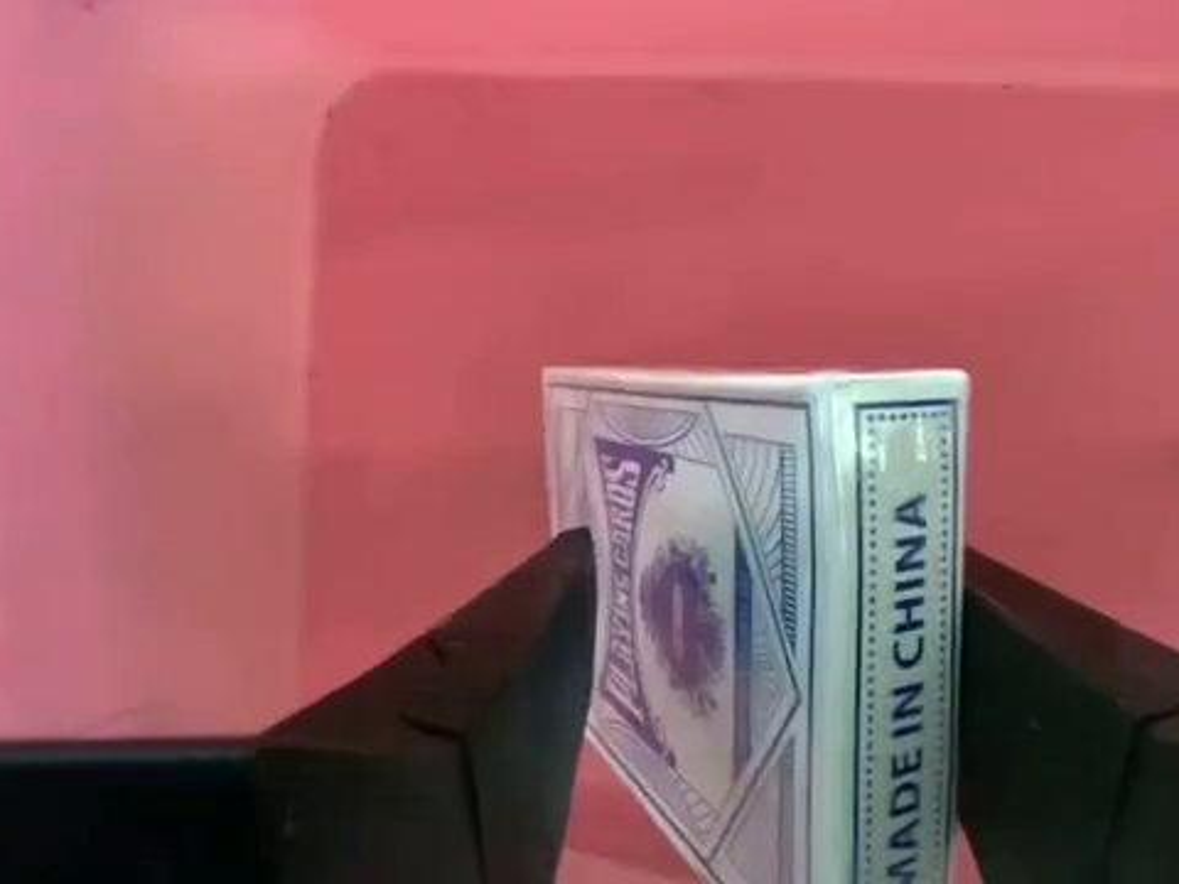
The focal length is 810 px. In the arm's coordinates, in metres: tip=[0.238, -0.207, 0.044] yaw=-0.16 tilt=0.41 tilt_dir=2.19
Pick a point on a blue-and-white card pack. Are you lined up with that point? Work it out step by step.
Blue-and-white card pack: at (762, 487)
Where the gripper would land: (764, 576)
Gap right in the image ≈ 0.004 m
Gap up in the image ≈ 0.015 m
Image right, in the arm's axes = (cos(yaw), sin(yaw)) = (cos(-0.16), sin(-0.16)) = (0.987, -0.159)
Image up, in the arm's axes = (-sin(yaw), cos(yaw)) = (0.159, 0.987)
Move = gap right × image right + gap up × image up = 0.004 × (0.987, -0.159) + 0.015 × (0.159, 0.987) = (0.006, 0.014) m
Goal = tip + move = (0.238, -0.207) + (0.006, 0.014) = (0.244, -0.193) m
Length of the move = √(0.006² + 0.014²) = 0.015 m
Lined up (within 0.02 m)? 0.015 < 0.02, so yes
